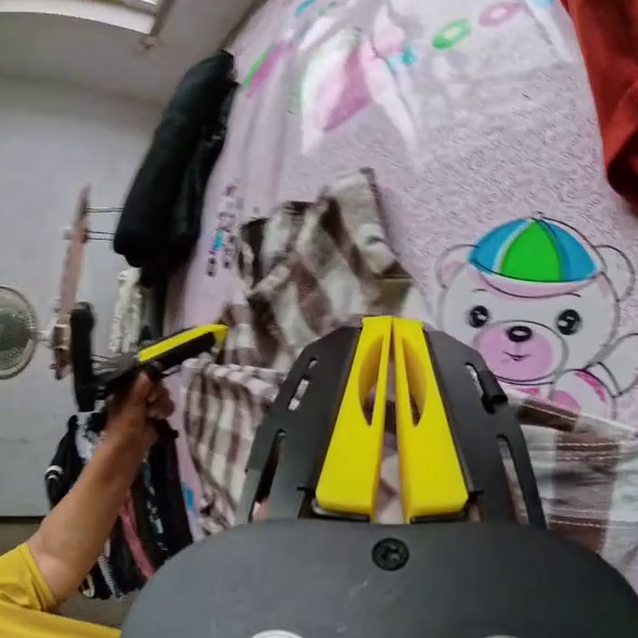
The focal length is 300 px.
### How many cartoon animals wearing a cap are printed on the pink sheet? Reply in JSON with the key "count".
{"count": 1}

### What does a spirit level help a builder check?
It helps check whether a surface is perfectly horizontal or vertical.

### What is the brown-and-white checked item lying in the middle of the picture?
A piece of plaid clothing

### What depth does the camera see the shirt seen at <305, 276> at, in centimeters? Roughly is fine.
23

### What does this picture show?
A person in yellow holds a black-and-yellow gripper over a checked garment on a pink cartoon-print sheet, with another similar gripper in the foreground.

